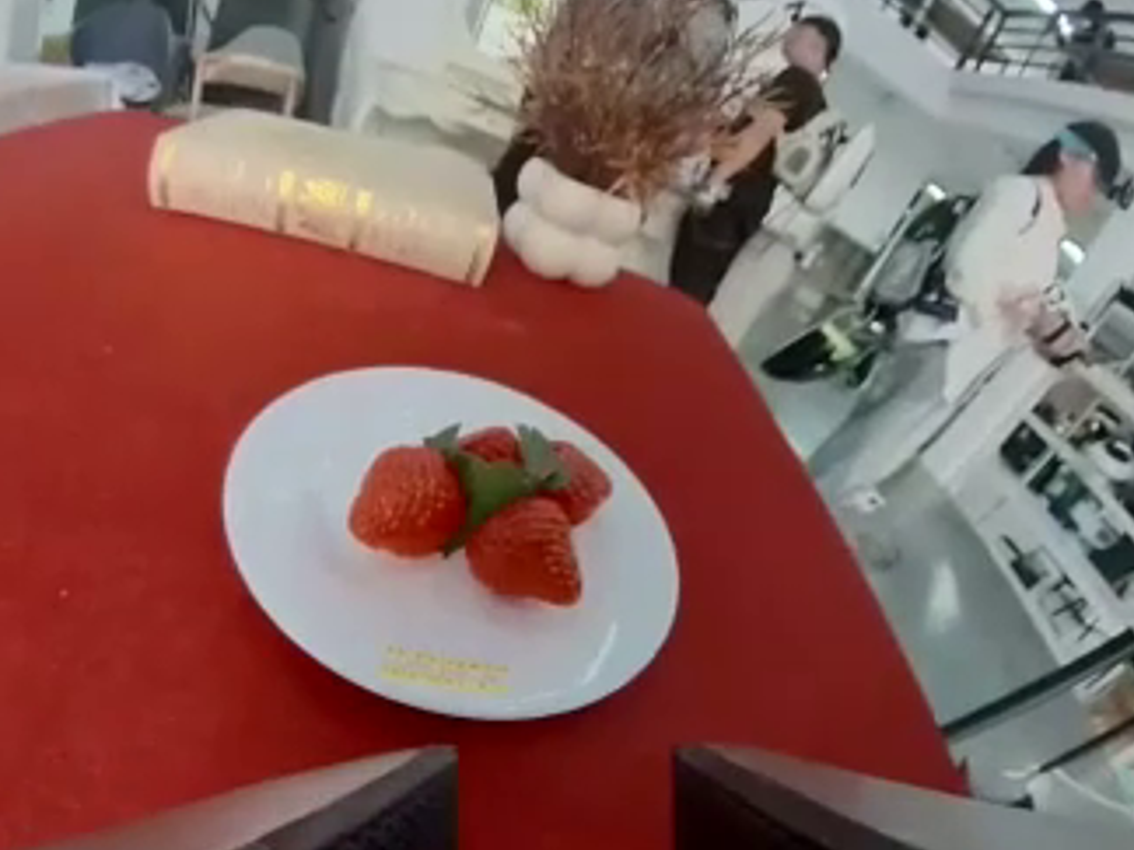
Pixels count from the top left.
Check whether the width of the strawberry at pixel (523, 550) is under 0.7 inches.
(1) Yes (2) No
2
How far away from the viewer does the white plate sit?
(1) 2 inches (2) 3 inches (3) 5 inches
3
